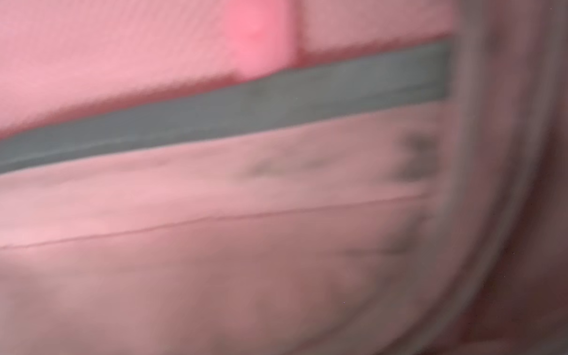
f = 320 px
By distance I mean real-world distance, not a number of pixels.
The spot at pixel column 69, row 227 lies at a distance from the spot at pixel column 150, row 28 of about 5.2 cm.
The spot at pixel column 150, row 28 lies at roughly 7.2 cm from the camera.
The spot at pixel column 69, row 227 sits 7.8 cm from the camera.
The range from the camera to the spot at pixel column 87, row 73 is 7.6 cm.
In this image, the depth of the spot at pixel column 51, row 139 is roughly 7.9 cm.
